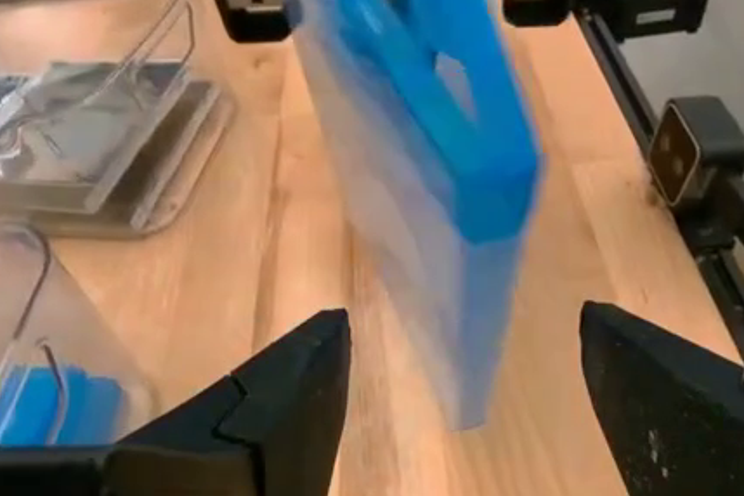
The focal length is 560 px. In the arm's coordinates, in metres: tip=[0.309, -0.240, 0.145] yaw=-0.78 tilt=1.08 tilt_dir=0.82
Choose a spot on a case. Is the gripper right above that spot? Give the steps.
Case: pixel (430, 110)
Where the gripper would land: below the image
Offset right in the image ~ -0.004 m
Offset up in the image ~ 0.021 m
Image right, in the arm's axes = (cos(yaw), sin(yaw)) = (cos(-0.78), sin(-0.78)) = (0.711, -0.703)
Image up, in the arm's axes = (-sin(yaw), cos(yaw)) = (0.703, 0.711)
Move = offset right * image right + offset up * image up = -0.004 * (0.711, -0.703) + 0.021 * (0.703, 0.711) = (0.012, 0.018) m
Goal = tip + move = (0.309, -0.240) + (0.012, 0.018) = (0.321, -0.222) m
Distance to move = sqrt(0.012**2 + 0.018**2) = 0.022 m
Lined up (within 0.02 m)? 0.022 >= 0.02, so no
